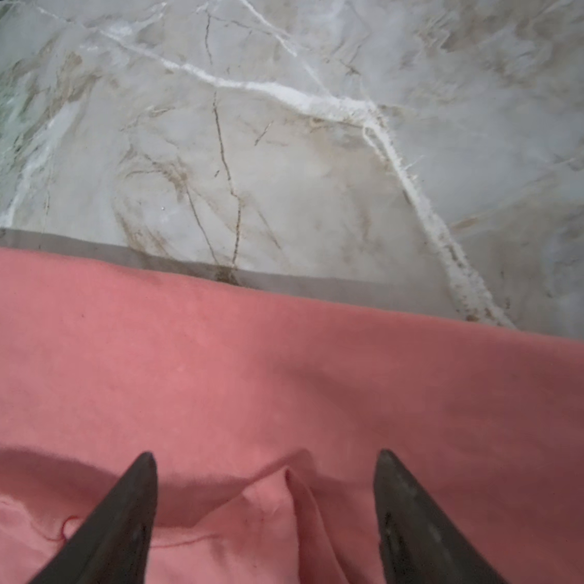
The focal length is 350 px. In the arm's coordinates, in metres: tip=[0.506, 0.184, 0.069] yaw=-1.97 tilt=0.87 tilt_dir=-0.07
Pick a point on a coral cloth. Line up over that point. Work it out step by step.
Coral cloth: pixel (260, 372)
Going straight down, the gripper lands at: (301, 450)
Gap right in the image ~ -0.016 m
Gap up in the image ~ 0.027 m
Image right, in the arm's axes = (cos(yaw), sin(yaw)) = (cos(-1.97), sin(-1.97)) = (-0.389, -0.921)
Image up, in the arm's axes = (-sin(yaw), cos(yaw)) = (0.921, -0.389)
Move = gap right * image right + gap up * image up = -0.016 * (-0.389, -0.921) + 0.027 * (0.921, -0.389) = (0.031, 0.004) m
New position = tip + move = (0.506, 0.184) + (0.031, 0.004) = (0.537, 0.188) m
Distance to move = sqrt(0.031**2 + 0.004**2) = 0.031 m
Lined up before the move (within 0.02 m)? 0.031 >= 0.02, so no
